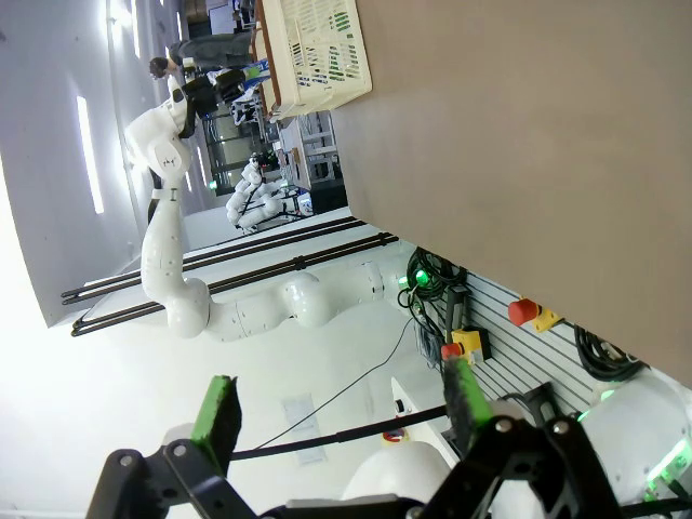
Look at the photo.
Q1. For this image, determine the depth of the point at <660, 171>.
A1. Approx. 23 centimeters

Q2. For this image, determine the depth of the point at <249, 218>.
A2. Approx. 337 centimeters

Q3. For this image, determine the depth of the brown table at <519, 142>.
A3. Approx. 39 centimeters

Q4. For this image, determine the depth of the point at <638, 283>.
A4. Approx. 28 centimeters

